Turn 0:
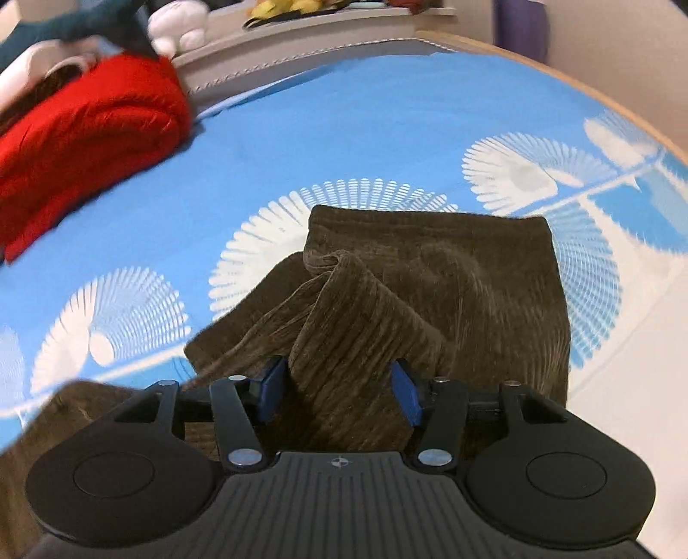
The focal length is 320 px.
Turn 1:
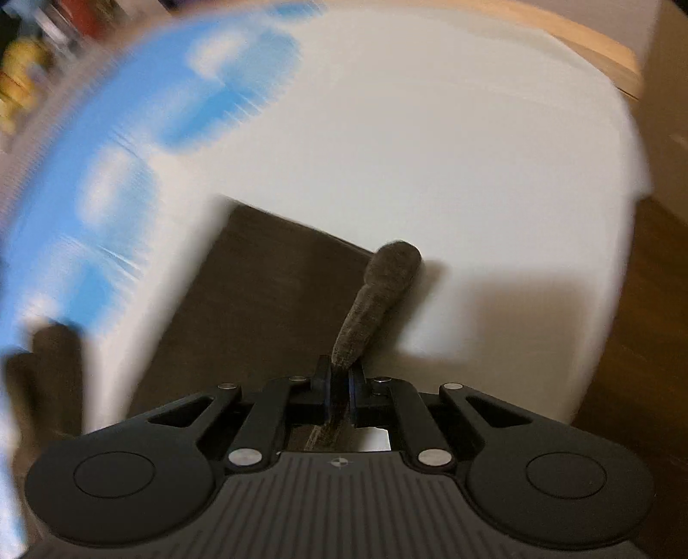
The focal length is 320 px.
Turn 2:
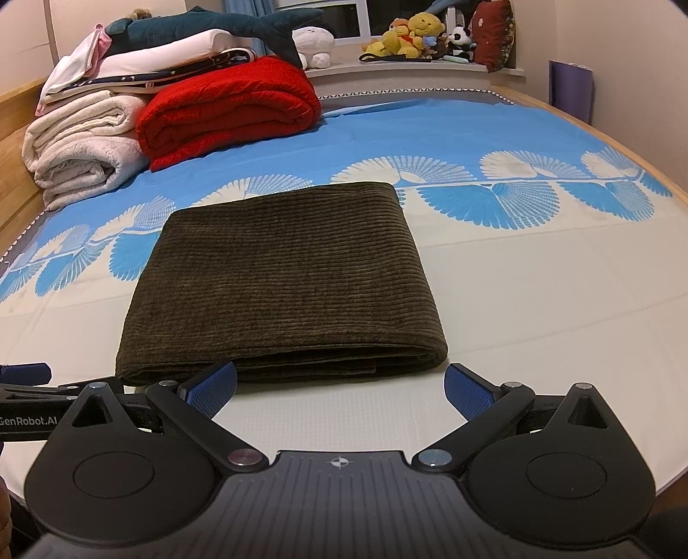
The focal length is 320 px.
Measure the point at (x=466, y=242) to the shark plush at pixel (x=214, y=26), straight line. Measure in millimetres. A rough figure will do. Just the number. 1098
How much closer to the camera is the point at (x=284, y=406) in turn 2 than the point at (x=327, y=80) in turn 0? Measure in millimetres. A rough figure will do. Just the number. 393
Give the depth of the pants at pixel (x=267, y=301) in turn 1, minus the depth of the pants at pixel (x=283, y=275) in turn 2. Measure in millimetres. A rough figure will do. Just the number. -96
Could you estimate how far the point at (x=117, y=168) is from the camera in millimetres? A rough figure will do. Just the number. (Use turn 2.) 819
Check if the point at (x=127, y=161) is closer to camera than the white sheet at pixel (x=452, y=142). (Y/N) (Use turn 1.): N.
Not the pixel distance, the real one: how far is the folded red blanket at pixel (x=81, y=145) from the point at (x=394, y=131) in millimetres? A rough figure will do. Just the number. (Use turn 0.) 580
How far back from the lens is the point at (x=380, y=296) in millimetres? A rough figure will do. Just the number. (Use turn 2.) 299
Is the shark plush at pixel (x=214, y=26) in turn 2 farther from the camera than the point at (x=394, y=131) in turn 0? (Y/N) Y.
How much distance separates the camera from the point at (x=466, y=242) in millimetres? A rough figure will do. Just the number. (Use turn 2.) 413
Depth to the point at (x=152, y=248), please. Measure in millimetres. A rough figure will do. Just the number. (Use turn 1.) 297
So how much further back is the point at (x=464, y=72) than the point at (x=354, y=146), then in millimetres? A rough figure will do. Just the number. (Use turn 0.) 171
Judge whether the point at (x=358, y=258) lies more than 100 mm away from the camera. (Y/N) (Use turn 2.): Y.
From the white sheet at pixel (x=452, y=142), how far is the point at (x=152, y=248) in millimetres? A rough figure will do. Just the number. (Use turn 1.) 306
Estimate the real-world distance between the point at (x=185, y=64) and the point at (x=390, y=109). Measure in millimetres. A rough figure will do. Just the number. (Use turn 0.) 779
